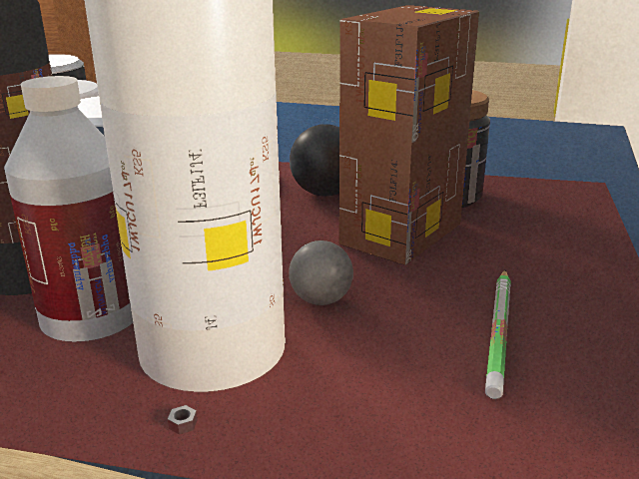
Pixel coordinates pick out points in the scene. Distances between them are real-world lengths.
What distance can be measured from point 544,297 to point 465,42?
19.0 centimetres

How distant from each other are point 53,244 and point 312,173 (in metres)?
0.258

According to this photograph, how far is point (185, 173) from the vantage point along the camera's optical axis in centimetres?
31.8

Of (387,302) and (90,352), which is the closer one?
(90,352)

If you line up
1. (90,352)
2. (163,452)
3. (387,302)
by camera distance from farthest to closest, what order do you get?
(387,302)
(90,352)
(163,452)

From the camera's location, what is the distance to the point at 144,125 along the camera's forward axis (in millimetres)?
310

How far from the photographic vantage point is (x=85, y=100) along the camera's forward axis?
467 millimetres

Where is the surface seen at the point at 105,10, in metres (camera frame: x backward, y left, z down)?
(-0.295, 0.093, -0.100)

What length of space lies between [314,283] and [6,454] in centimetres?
114.2

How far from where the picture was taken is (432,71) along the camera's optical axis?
461 millimetres

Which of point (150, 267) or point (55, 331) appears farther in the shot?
point (55, 331)

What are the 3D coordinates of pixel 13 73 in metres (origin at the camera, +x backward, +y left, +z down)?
(-0.415, 0.187, -0.102)

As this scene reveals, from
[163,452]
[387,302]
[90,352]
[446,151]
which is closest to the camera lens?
[163,452]

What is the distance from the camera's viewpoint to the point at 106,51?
12.00 inches

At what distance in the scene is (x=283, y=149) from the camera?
0.757m

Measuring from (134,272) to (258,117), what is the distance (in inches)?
4.20

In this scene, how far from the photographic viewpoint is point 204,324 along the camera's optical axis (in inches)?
13.97

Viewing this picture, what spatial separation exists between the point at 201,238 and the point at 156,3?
0.110 metres

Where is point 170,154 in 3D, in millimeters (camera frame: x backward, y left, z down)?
(-314, 69, -40)

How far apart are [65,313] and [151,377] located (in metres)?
0.072

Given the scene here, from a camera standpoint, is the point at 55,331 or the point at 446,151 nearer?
the point at 55,331

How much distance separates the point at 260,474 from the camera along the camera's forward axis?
318 mm

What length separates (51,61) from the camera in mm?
592
